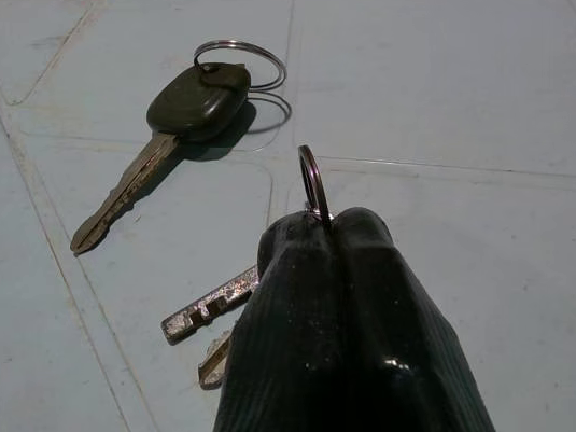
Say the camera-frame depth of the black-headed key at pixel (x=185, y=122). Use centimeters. Looks like 13.6 cm.
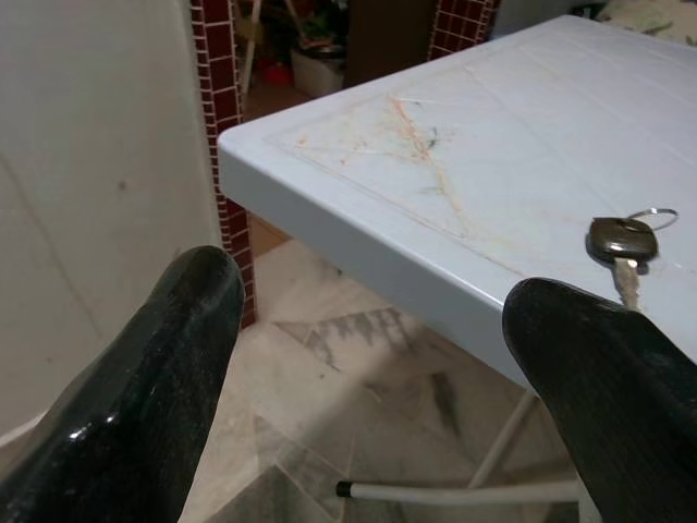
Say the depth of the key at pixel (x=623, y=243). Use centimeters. Looks like 24.7 cm.
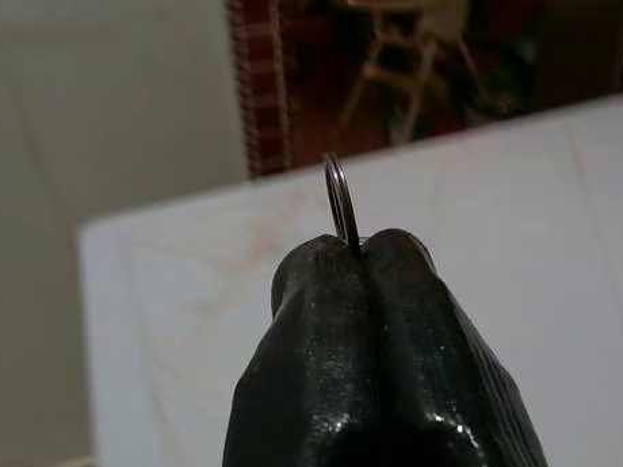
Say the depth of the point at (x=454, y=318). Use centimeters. Looks like 6.8 cm.
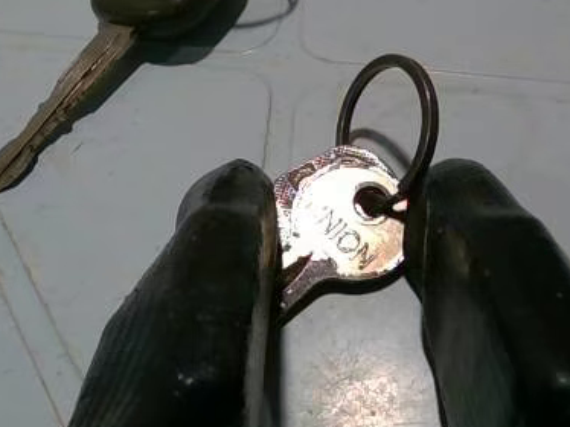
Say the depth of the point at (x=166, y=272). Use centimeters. Looks like 7.9 cm.
